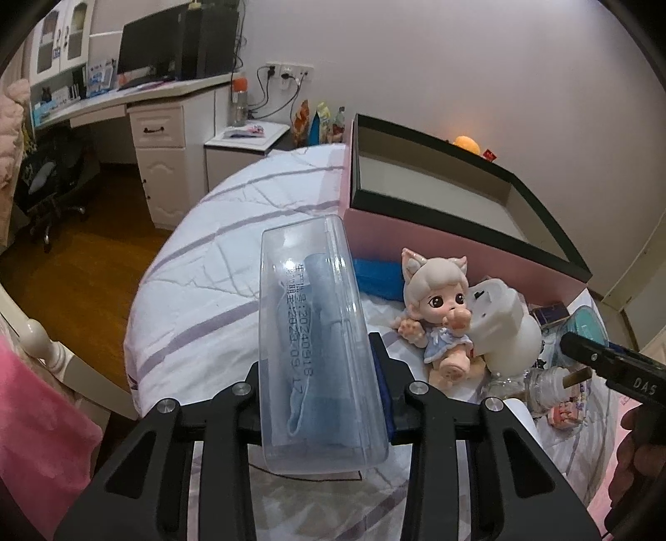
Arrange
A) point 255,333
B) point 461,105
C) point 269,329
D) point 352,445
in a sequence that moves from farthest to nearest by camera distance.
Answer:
point 461,105
point 255,333
point 269,329
point 352,445

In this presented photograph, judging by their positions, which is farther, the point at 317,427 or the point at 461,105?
the point at 461,105

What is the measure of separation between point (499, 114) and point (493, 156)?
0.815 feet

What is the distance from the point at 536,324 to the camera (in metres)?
0.127

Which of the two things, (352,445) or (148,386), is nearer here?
(352,445)

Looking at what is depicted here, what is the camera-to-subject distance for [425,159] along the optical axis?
329 millimetres

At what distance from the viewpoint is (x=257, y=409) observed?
0.073 m

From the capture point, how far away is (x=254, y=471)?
84 mm

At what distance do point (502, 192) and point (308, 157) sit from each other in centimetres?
31.4

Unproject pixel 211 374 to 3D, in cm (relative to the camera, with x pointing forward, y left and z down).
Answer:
(11.0, 5.6, 4.9)

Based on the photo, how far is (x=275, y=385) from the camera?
7.6cm

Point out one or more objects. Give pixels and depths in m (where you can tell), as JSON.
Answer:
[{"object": "doll", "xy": [437, 304], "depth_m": 0.130}, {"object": "white round toy", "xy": [504, 333], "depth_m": 0.116}, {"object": "bed sheet", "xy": [217, 291], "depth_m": 0.142}, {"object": "clear plastic case", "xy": [312, 333]}]

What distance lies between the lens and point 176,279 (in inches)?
5.59

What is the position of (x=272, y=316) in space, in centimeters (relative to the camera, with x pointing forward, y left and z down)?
(9.1, 2.0, 1.6)

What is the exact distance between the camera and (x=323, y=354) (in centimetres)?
8.2

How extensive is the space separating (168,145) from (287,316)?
106.8cm

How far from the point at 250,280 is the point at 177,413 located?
0.328 feet

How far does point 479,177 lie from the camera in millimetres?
330
